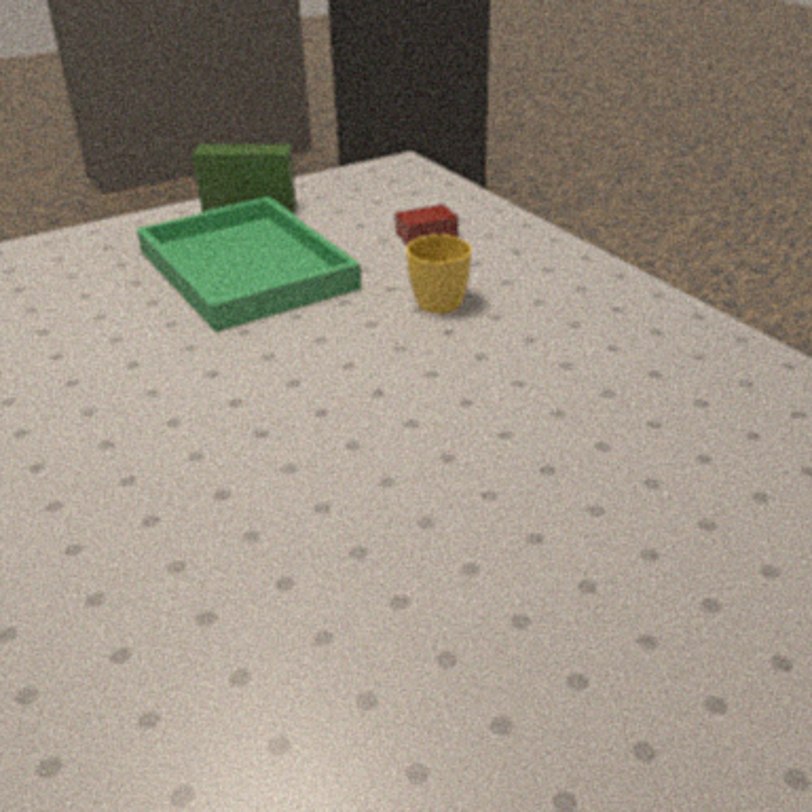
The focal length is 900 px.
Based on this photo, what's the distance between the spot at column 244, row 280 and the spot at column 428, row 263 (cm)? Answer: 17 centimetres
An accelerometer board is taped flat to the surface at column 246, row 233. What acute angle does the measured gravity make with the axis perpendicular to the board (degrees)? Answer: 2 deg
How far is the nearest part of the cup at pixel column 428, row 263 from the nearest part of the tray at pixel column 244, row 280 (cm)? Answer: 5 centimetres
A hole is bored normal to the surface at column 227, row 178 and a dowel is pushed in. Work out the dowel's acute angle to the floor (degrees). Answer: 0 deg
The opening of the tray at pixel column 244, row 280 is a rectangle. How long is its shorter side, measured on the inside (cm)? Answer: 12 centimetres
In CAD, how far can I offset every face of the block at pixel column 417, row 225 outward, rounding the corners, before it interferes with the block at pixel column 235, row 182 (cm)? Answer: 11 centimetres
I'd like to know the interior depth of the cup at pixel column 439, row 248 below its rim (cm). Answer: 5 centimetres
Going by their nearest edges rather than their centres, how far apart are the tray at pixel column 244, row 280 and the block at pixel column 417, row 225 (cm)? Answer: 8 centimetres
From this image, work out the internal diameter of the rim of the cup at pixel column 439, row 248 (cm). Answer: 5 centimetres
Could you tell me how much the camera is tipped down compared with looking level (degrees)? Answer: 34 deg
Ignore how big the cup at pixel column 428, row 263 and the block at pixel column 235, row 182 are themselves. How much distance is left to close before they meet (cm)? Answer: 21 centimetres
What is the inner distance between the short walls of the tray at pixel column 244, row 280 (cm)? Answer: 17 centimetres
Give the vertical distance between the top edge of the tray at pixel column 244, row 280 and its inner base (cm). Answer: 2 centimetres
